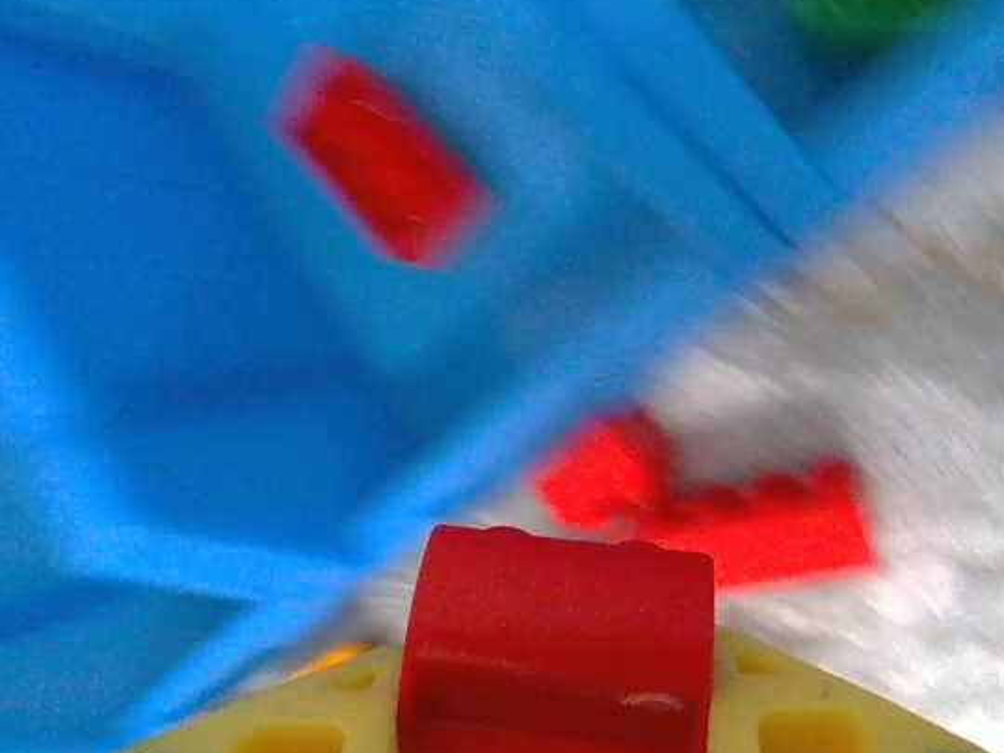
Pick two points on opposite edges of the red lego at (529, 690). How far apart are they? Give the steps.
True size ≈ 3.0 cm
Edges: (401, 686), (709, 696)
Size in the image = √((709 − 401)² + (696 − 686)²) = 308 px
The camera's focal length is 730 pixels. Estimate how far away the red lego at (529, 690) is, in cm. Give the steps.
Distance = focal length × true size ÷ size in the image = 730 × 3.0 ÷ 308 = 7.1 cm
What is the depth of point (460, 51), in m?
0.23
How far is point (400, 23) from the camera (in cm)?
23.4
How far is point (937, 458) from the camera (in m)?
0.19
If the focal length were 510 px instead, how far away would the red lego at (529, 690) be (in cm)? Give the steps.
Distance = focal length × true size ÷ size in the image = 510 × 3.0 ÷ 308 = 5.0 cm
